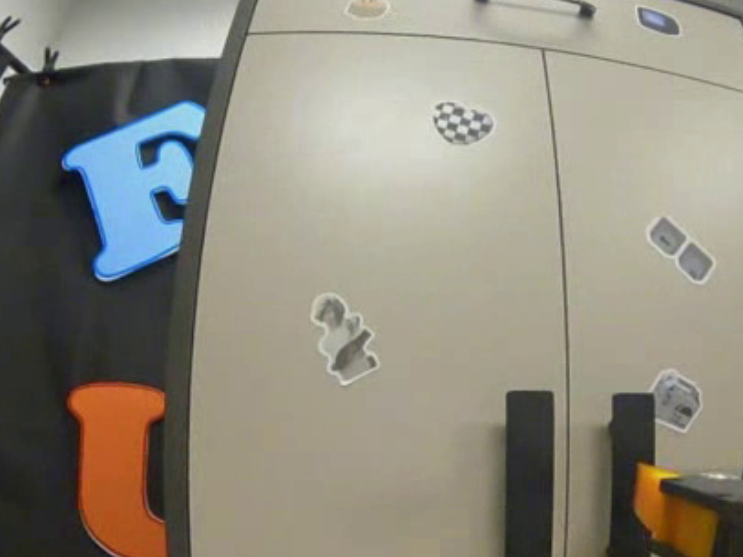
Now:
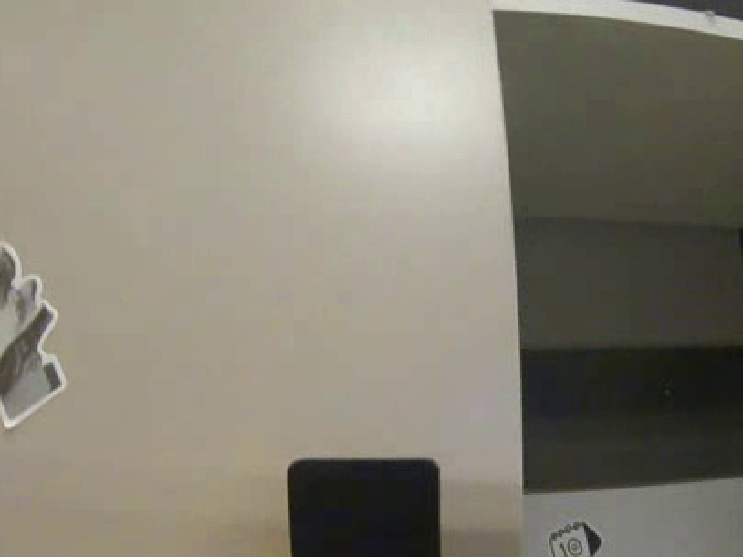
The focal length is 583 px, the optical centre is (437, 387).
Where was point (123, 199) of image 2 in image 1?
[404, 285]
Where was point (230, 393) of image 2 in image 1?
[462, 373]
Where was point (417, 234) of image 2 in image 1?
[532, 315]
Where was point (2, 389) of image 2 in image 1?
[340, 366]
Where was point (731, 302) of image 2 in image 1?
hidden
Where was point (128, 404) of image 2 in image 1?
[415, 376]
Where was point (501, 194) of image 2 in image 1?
[563, 300]
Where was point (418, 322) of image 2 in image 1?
[533, 349]
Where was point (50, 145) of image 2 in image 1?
[352, 246]
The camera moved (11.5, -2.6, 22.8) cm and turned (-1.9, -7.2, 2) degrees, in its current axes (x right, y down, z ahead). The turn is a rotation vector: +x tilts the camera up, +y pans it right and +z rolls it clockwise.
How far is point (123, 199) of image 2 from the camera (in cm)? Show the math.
Match in image 1: (404, 285)
Lens distortion: too large to triangulate
Depth ≈ 14.6 cm
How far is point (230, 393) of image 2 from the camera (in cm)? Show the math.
Match in image 1: (462, 373)
Lens distortion: too large to triangulate
Depth ≈ 14.3 cm
